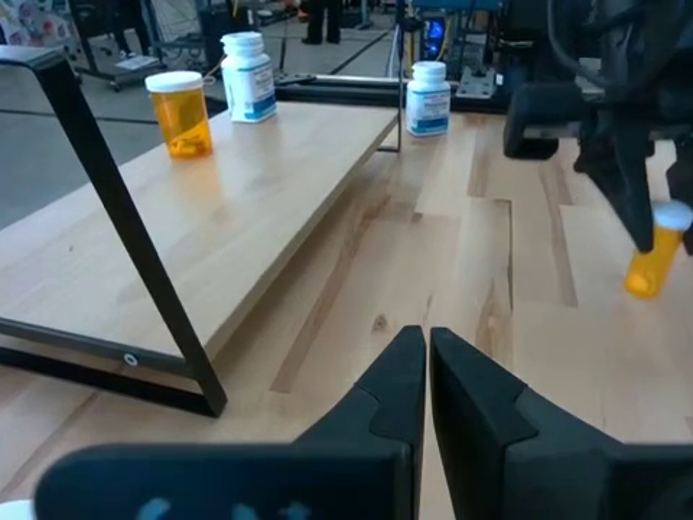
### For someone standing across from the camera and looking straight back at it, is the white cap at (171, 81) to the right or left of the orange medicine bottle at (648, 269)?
Right

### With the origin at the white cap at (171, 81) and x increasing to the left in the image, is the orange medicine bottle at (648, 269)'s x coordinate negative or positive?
Negative

